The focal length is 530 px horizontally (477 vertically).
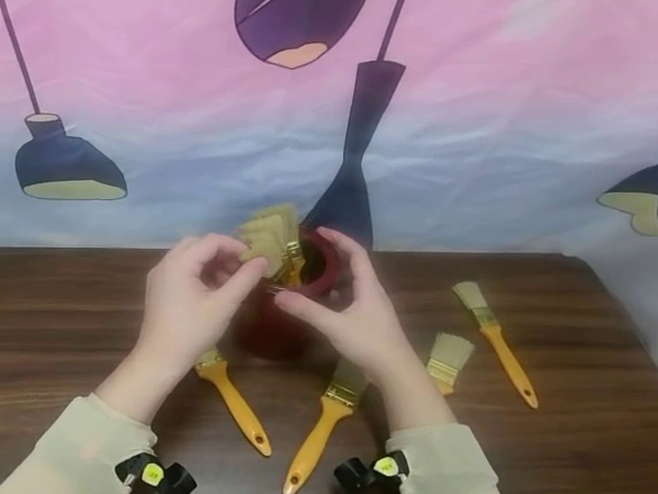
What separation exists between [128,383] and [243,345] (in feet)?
0.721

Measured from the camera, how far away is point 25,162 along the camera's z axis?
474mm

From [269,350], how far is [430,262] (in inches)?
12.56

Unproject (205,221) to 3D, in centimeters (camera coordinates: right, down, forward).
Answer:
(-14.2, -3.3, 60.5)

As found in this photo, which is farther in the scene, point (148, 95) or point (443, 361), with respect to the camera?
point (443, 361)

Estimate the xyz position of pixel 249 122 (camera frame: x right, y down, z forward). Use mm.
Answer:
(-73, -128, 490)

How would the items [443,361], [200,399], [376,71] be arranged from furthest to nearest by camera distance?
[443,361]
[200,399]
[376,71]

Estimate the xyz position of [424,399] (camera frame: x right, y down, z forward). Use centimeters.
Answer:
(7.9, 14.6, 48.6)

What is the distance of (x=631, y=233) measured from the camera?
2.228 feet

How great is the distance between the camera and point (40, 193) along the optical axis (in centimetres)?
52.3

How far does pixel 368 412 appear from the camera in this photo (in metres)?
0.570

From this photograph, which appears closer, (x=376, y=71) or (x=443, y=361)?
(x=376, y=71)

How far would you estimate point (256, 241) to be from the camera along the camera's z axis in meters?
0.496

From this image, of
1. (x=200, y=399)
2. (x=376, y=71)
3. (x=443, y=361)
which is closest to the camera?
(x=376, y=71)

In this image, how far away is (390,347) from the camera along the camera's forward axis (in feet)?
1.615

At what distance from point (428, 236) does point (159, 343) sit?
16.26 inches

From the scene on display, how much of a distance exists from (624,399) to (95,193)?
614 mm

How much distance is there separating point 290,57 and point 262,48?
0.091 ft

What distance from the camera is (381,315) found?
0.505 m

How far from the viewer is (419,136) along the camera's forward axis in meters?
0.547

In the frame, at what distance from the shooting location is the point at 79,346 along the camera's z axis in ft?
1.809

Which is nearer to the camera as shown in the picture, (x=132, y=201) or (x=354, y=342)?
(x=354, y=342)

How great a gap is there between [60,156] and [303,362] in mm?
358
